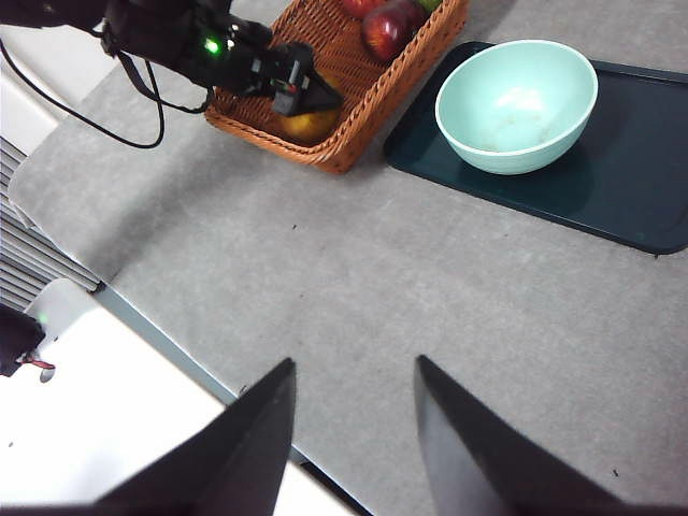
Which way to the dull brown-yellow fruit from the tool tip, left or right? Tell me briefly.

Easy: left.

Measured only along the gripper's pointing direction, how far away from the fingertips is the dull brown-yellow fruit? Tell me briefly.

15.5 in along the approach axis.

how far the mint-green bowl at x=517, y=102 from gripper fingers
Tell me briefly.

14.8 in from the fingertips.

